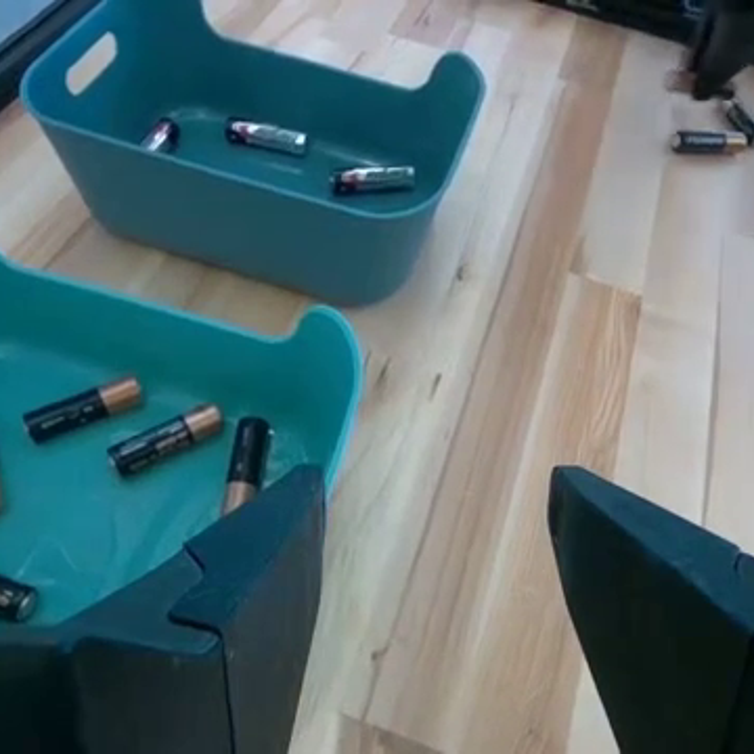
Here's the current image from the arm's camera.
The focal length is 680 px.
1. If the hand keeps moving straight where it points, how far until the fingertips are level with the teal bin at (233, 206)? A rough figure will do.
0.22 m
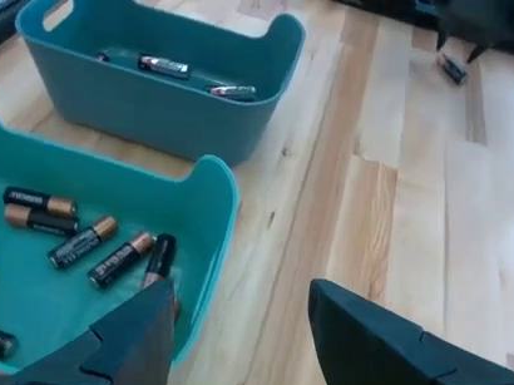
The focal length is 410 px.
2. If the hand keeps moving straight where it points, how far until the fingertips are level with the battery at (99, 232)? A rough figure will do.
0.16 m
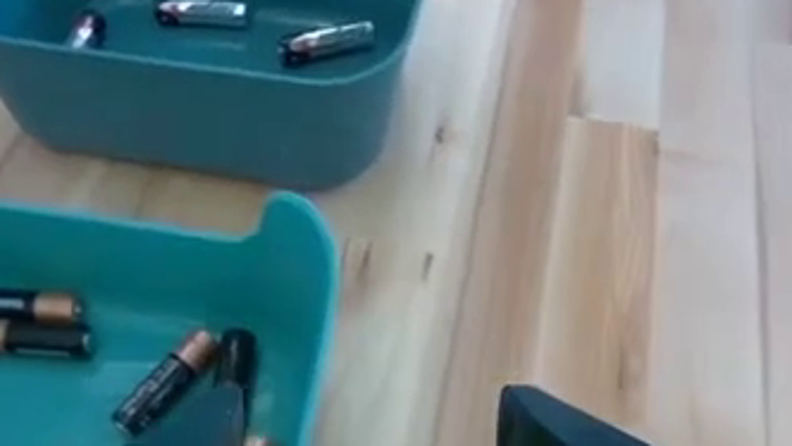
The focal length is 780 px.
3. If the hand keeps moving straight where it points, how far until the fingertips are level with the teal bin at (187, 101)? A rough figure will do.
0.22 m
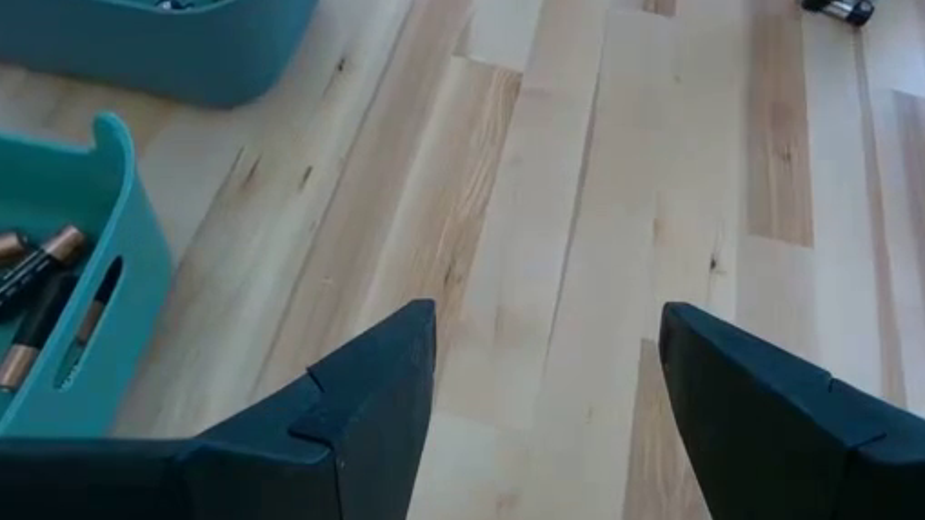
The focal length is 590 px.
4. If the hand keeps moving straight where it points, how far until the fingertips are level with the teal bin at (40, 186)? A rough figure will do.
0.15 m
